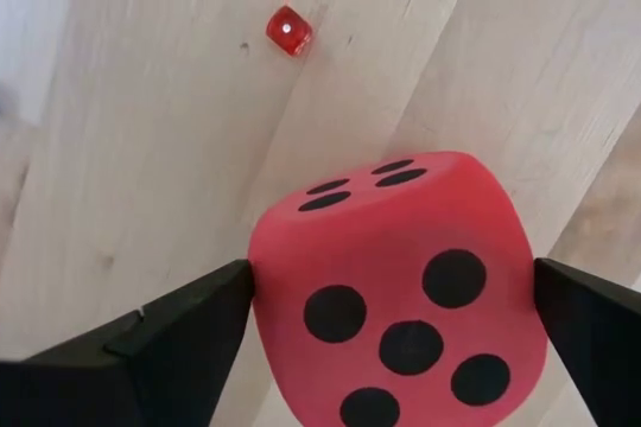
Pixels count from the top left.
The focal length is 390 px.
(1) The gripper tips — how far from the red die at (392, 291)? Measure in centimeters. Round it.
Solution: About 1 centimeter from the red die at (392, 291).
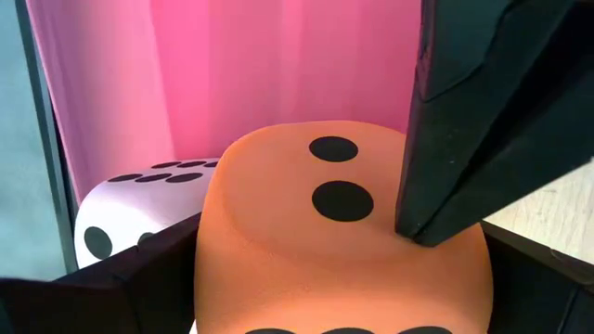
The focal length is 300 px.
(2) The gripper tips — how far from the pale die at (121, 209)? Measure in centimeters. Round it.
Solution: About 9 centimeters from the pale die at (121, 209).
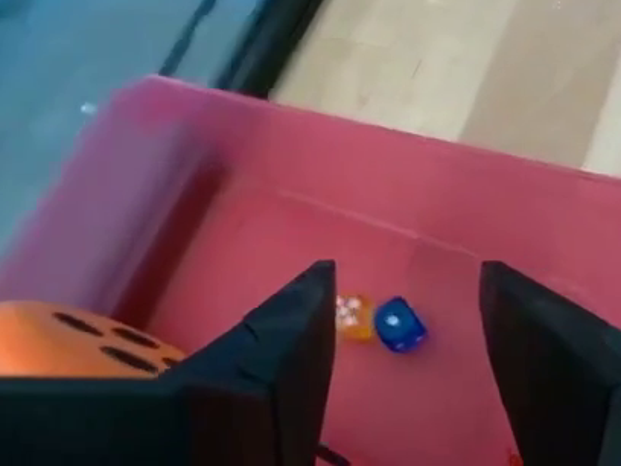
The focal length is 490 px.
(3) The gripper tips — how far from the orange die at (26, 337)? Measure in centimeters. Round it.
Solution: About 9 centimeters from the orange die at (26, 337).
